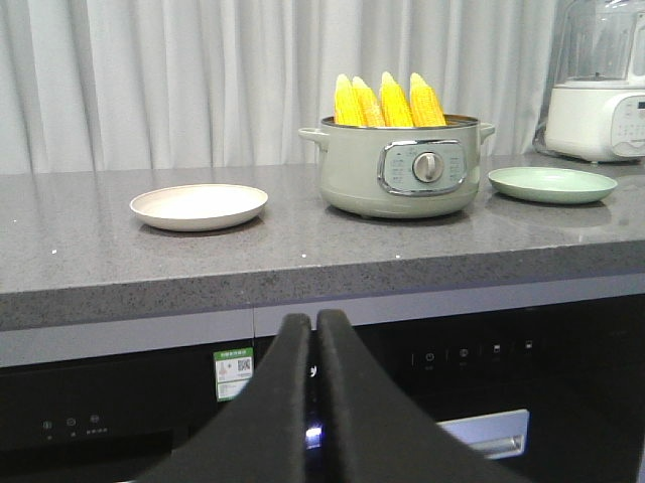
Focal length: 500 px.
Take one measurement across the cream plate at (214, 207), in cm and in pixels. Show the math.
True span: about 18.2 cm
Endpoints: (130, 207), (262, 207)
Span in pixels = 262 - 130 = 132 px
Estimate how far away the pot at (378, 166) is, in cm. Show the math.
True span: about 22.5 cm
Endpoints: (318, 168), (477, 165)
Span in pixels = sqrt((477 - 318)^2 + (168 - 165)^2) = 159 px
Distance = focal length * true span / span in pixels = 500 * 22.5 / 159 = 70.8 cm
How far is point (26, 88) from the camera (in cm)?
102.8
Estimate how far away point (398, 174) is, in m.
0.654
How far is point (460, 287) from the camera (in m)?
0.610
